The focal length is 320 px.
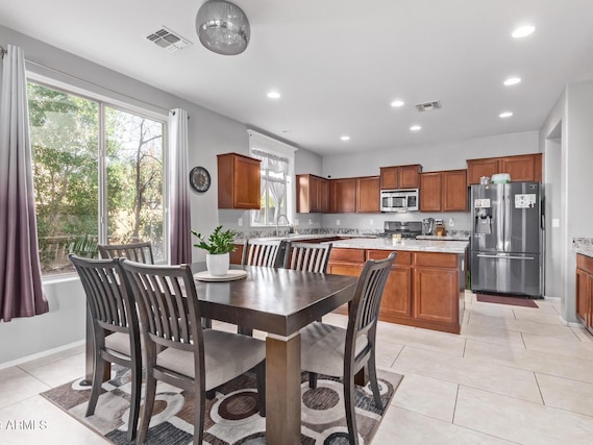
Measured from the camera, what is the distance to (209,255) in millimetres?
2202

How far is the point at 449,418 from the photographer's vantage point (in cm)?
186

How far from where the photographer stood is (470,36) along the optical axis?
2571 mm

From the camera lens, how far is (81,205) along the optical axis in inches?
125

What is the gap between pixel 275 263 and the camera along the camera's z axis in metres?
3.01

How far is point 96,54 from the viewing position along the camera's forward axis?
3.02 metres

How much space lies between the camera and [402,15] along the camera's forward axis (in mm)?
2329

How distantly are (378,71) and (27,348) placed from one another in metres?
4.06

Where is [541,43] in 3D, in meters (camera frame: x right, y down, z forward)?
(2.09, -1.53, 2.64)

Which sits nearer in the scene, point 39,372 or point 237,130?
point 39,372

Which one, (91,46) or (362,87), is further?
(362,87)

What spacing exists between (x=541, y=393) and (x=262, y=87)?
373 centimetres

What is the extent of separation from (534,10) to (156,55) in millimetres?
3095

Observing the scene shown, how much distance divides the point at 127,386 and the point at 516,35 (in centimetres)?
401

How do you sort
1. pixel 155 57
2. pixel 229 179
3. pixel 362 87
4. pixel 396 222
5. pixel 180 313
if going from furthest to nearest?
1. pixel 396 222
2. pixel 229 179
3. pixel 362 87
4. pixel 155 57
5. pixel 180 313

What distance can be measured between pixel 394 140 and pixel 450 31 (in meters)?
3.64

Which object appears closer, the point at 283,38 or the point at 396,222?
the point at 283,38

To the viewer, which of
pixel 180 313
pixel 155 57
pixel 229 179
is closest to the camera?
pixel 180 313

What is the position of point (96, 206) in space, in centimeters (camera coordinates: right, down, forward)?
(-201, -16, 329)

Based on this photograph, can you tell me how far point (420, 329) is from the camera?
3.35m

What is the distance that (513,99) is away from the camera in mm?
3924

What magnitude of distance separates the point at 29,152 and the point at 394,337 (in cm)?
362

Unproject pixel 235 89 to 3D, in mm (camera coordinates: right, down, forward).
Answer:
(-709, -1551, 3729)
